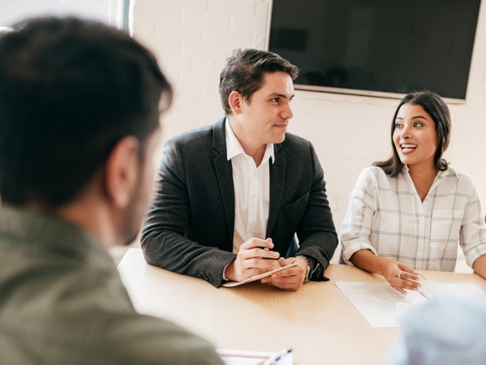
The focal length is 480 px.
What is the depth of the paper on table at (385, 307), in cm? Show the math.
Opposite edges: (346, 298), (425, 298)
True span ≈ 23.4 cm
Apparent span = 425 - 346 = 79 px
Distance from the camera = focal length × true span / apparent span = 480 × 23.4 / 79 = 142.2 cm
